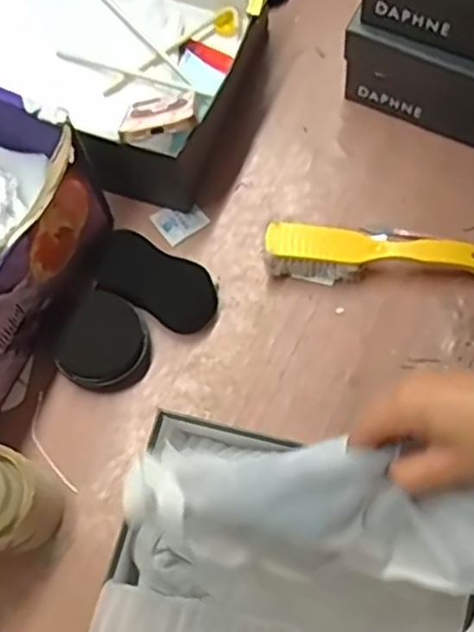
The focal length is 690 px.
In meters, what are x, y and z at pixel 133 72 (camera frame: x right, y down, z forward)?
(-0.106, -0.249, 0.805)

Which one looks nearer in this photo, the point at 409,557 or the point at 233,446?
the point at 409,557

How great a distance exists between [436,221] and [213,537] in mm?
434

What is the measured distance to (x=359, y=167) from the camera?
76.9 cm

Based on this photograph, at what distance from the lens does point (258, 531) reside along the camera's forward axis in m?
0.44

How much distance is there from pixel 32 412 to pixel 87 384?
64mm

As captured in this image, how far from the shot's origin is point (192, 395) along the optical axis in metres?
0.69

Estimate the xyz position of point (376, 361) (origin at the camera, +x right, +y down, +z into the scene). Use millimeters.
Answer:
(142, 50, 685)

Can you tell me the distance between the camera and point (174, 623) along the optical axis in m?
0.51

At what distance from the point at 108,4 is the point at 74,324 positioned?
1.180 ft

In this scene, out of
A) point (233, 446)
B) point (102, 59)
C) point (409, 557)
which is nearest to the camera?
point (409, 557)

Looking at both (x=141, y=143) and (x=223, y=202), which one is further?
(x=223, y=202)

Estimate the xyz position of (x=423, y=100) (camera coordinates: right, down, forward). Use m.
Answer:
(0.194, -0.212, 0.744)

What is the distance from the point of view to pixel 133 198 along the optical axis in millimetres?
771

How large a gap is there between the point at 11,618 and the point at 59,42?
59.6cm

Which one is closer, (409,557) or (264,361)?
(409,557)

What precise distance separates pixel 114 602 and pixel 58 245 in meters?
0.34

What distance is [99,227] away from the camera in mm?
745

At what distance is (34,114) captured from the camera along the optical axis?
644 mm

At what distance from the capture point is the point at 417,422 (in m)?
0.41

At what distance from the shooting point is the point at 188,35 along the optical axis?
848 millimetres

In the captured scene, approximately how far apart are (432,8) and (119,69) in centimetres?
33.3

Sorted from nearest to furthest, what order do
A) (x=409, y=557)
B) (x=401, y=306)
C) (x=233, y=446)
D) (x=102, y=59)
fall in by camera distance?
(x=409, y=557)
(x=233, y=446)
(x=401, y=306)
(x=102, y=59)
